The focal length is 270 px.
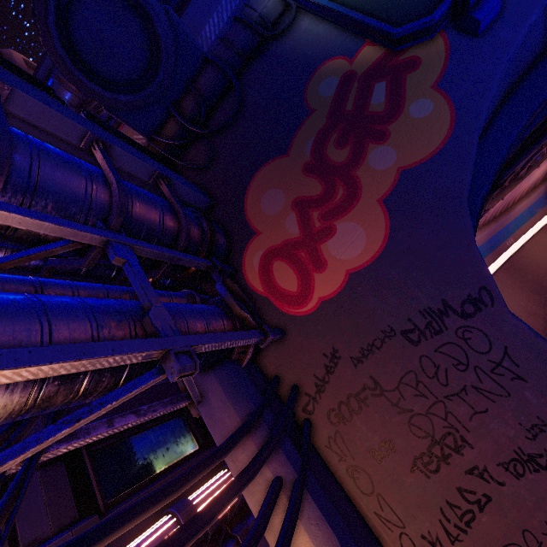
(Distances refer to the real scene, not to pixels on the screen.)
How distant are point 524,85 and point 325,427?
1003 centimetres

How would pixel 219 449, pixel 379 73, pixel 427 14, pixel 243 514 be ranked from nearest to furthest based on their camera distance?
1. pixel 219 449
2. pixel 427 14
3. pixel 379 73
4. pixel 243 514

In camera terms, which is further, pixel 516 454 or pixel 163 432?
pixel 163 432

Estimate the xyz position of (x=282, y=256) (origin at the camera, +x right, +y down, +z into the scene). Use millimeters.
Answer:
(226, -419, 6879)

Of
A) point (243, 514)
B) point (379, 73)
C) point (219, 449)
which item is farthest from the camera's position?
point (243, 514)

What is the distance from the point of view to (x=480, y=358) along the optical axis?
4.81 m

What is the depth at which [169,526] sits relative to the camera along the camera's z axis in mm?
5250

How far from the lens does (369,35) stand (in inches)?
243

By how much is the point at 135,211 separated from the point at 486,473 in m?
7.61

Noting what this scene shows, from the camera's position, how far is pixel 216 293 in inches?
301

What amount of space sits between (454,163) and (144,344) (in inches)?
249

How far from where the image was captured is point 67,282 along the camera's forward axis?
174 inches

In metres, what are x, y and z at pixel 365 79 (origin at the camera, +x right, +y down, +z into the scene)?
(2.20, -4.64, 6.55)

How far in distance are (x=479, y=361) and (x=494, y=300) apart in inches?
44.1

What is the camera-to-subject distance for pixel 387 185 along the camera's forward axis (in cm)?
596

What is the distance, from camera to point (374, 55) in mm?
6531

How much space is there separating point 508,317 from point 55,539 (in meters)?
8.38

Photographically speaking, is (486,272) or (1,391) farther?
(486,272)

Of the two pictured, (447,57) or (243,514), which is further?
(243,514)

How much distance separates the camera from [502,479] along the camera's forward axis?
4.46 m

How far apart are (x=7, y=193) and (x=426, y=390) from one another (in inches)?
285

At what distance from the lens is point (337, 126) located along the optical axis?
671cm

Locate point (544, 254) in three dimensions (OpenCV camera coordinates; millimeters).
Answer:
(30262, -2145, 30500)
